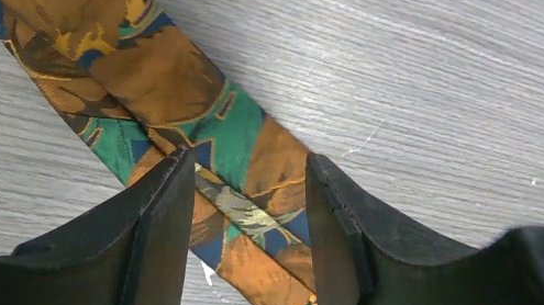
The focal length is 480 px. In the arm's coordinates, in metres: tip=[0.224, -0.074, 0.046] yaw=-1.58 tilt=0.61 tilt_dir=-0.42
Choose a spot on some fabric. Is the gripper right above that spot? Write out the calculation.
Fabric: pixel (144, 98)
Spot straight below the gripper: (227, 127)
Offset right in the picture ≈ -0.029 m
Offset up in the picture ≈ 0.015 m
Picture right, in the arm's axes = (cos(yaw), sin(yaw)) = (cos(-1.58), sin(-1.58)) = (-0.009, -1.000)
Picture up, in the arm's axes = (-sin(yaw), cos(yaw)) = (1.000, -0.009)
Move = offset right × picture right + offset up × picture up = -0.029 × (-0.009, -1.000) + 0.015 × (1.000, -0.009) = (0.015, 0.029) m
Goal = tip + move = (0.224, -0.074) + (0.015, 0.029) = (0.239, -0.045) m
Length of the move = √(0.015² + 0.029²) = 0.033 m
Lined up (within 0.02 m)? 0.033 ≥ 0.02, so no
